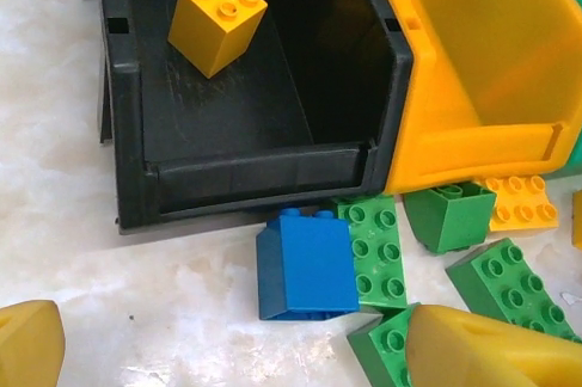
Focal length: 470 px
With col = 1 - int(2 * x / width), which index would the yellow brick at (521, 208) get, column 1 or column 0?

column 0

If you rotated this photo by 180 degrees, would the yellow brick at (521, 208) be the lower of the two, compared with the tall yellow block at (219, 11)?

no

Would light from a torch held at the tall yellow block at (219, 11) have to travel right or left across the picture to reach the yellow brick at (521, 208)?

right

Pushed sideways the long way to the frame's border, which border does the orange bin at (510, 56) hit, left or right?

left

Using top-left origin pixel coordinates, which of the tall yellow block at (219, 11) or the yellow brick at (521, 208) has the maximum vertical coordinate?

the yellow brick

